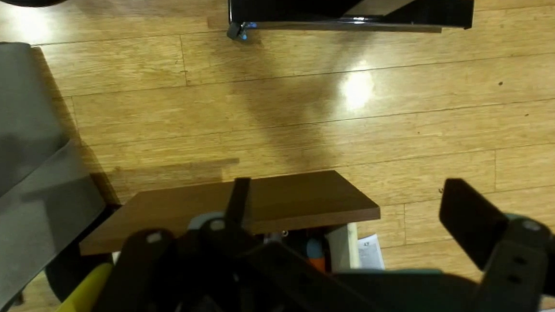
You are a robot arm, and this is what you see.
Query: Say the depth of the wooden floor @ x=276, y=107. (in cm) Leave out the unit.
Result: 100.5
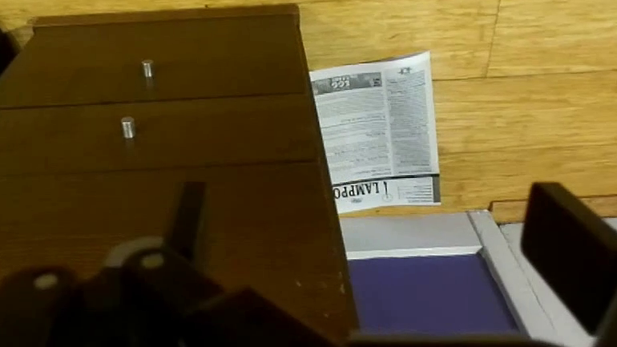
Query: Say the depth of the spot at x=554, y=300. (in cm) Leave out the unit.
Result: 95.1
